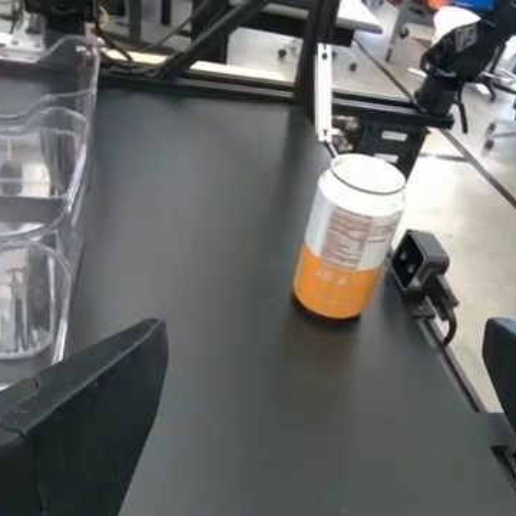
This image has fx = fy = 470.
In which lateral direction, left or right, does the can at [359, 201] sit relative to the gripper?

right

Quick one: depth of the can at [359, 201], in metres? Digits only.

0.32

